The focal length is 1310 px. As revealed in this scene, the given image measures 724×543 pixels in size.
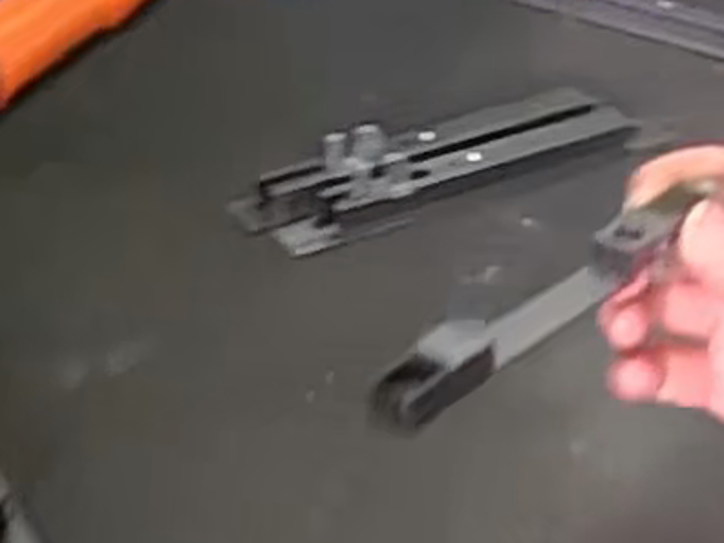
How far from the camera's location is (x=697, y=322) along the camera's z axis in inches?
17.04

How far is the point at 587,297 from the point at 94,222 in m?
0.279

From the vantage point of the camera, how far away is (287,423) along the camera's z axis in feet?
1.598

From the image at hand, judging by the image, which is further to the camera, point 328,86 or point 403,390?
point 328,86

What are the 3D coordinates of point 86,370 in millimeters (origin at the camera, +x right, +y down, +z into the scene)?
(-106, 38, 501)

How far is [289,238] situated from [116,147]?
0.353 ft

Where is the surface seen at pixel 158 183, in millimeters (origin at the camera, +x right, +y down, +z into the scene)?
(-94, -41, 605)

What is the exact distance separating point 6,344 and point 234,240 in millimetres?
117

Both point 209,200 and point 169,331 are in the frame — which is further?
point 209,200

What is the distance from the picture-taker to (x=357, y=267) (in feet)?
1.854

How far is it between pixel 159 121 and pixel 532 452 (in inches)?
10.36

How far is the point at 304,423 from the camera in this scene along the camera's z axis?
491 millimetres

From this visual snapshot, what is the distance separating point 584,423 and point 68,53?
0.325 m

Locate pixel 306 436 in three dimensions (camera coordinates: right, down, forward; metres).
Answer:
(-0.021, 0.061, 0.486)

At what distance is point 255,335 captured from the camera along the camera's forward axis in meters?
0.529

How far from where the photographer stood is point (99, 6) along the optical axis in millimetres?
668

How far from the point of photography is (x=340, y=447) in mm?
484

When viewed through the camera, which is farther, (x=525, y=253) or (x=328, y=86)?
(x=328, y=86)

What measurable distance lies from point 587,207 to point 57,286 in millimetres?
244

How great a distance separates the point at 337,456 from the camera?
0.481m

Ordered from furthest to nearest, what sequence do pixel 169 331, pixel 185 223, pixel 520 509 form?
pixel 185 223 → pixel 169 331 → pixel 520 509

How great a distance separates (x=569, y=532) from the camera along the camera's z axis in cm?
46.6

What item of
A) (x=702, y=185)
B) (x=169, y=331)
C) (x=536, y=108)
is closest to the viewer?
(x=702, y=185)
